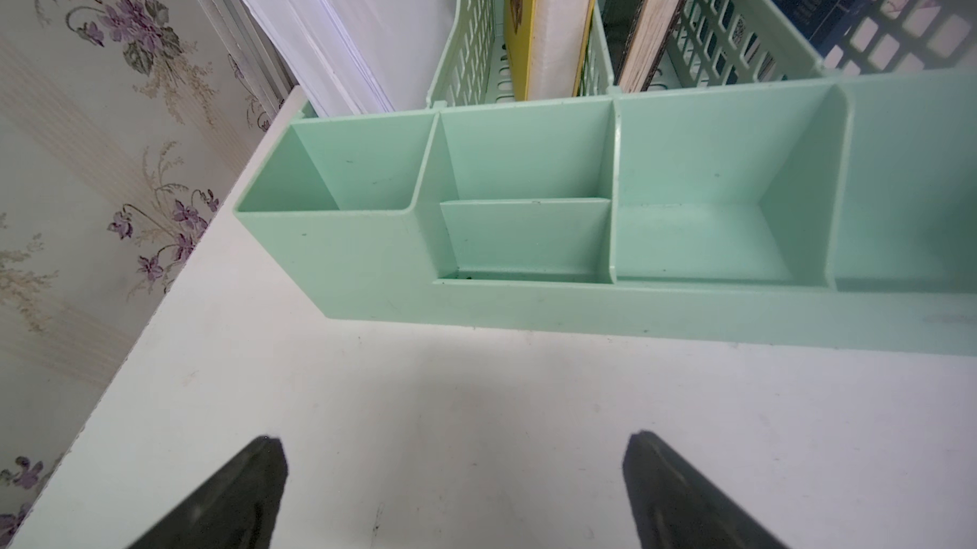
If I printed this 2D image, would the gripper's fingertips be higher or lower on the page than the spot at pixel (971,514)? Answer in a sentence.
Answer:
The gripper's fingertips are higher in the 2D image.
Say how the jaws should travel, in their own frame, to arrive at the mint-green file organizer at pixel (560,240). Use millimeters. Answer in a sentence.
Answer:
The hand-frame displacement from the fingertips to the mint-green file organizer at pixel (560,240) is 50 mm right, 11 mm up and 96 mm forward.
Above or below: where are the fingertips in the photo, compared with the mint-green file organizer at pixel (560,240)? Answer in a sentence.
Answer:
The fingertips appear below the mint-green file organizer at pixel (560,240) in the photo.
